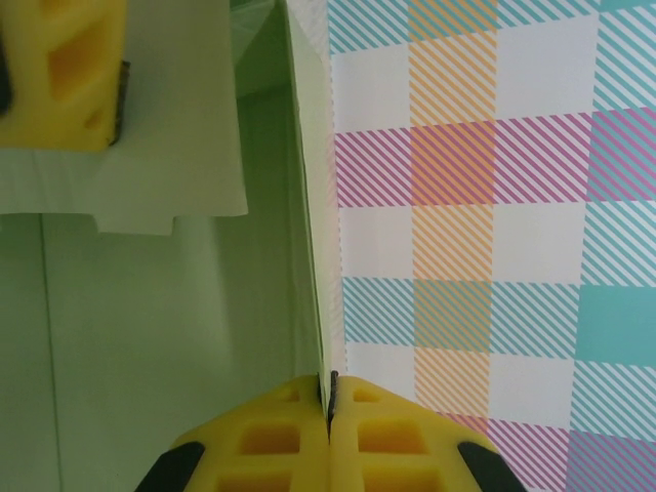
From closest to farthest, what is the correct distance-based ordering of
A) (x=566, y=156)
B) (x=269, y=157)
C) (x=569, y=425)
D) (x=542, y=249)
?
(x=269, y=157) < (x=566, y=156) < (x=542, y=249) < (x=569, y=425)

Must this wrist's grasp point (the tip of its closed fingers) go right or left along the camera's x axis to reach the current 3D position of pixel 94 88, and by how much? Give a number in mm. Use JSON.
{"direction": "left", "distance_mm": 35}

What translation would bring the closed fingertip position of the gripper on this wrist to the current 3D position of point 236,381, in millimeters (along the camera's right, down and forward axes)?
(-31, 10, 42)

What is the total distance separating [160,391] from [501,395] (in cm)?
45.4

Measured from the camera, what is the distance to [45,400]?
14.1cm

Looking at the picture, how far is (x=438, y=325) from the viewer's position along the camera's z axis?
0.485 m

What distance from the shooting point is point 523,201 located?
42.5cm

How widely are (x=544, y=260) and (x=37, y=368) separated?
0.447 metres

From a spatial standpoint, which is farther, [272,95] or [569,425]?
[569,425]

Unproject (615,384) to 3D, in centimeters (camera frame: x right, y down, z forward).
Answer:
(31.9, 15.0, 43.5)

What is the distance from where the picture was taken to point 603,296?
16.53 inches

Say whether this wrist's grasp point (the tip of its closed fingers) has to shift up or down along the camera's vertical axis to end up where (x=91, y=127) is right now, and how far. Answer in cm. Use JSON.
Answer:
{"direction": "up", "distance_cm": 5.5}

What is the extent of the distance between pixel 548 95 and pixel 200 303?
0.409 m

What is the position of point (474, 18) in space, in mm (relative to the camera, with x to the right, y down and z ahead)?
(152, -230, 402)

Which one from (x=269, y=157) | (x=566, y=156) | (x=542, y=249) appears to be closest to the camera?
(x=269, y=157)

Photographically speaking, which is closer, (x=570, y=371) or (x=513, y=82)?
(x=513, y=82)

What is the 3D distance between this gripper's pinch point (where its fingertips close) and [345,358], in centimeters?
44.5

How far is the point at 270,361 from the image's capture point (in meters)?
0.134

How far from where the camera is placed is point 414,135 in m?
0.445

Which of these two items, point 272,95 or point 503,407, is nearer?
point 272,95

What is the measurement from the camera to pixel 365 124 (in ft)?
1.508

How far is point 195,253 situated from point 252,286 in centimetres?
2.2

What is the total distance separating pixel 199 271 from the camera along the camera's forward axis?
0.439 feet

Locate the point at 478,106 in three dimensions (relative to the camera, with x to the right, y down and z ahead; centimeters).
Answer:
(16.2, -14.8, 41.8)

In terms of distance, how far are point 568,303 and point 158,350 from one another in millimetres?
438

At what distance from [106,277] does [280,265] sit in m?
0.059

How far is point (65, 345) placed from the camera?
13.8cm
